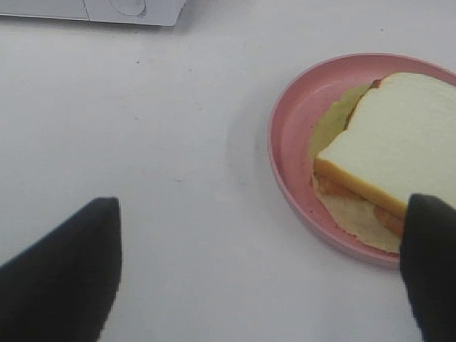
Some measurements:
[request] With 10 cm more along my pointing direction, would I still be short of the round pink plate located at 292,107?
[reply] Yep.
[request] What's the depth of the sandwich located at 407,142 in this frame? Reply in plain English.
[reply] About 38.5 cm.
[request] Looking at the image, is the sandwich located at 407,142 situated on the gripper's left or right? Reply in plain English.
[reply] From what I can see, right.
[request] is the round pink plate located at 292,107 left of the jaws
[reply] Nope.
